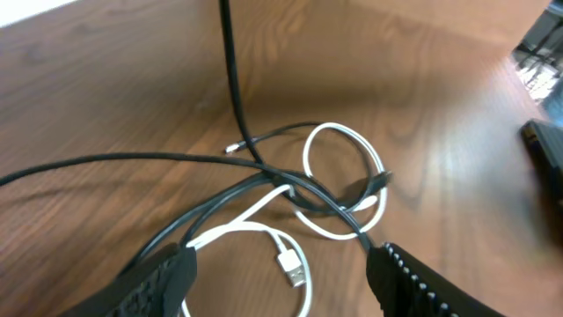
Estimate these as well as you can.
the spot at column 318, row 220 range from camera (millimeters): 265
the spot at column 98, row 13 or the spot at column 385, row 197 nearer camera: spot at column 385, row 197
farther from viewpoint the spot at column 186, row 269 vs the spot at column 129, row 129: spot at column 129, row 129
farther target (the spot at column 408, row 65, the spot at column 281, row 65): spot at column 408, row 65
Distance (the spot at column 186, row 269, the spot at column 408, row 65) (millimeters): 539
